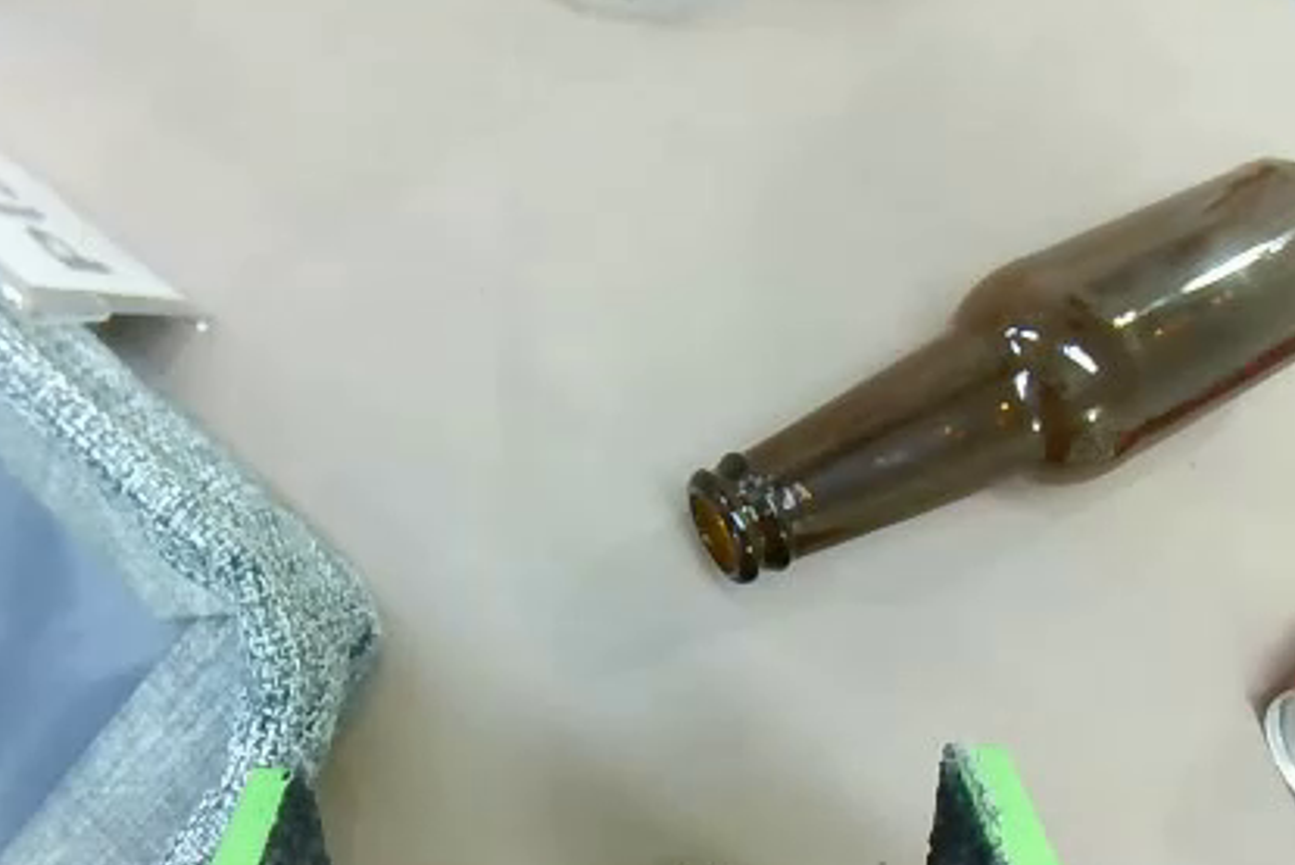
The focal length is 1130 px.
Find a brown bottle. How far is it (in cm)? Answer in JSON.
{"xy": [1084, 351], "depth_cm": 23.9}
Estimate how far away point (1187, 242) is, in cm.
24.9
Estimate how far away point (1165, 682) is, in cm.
27.8
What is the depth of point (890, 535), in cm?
27.0
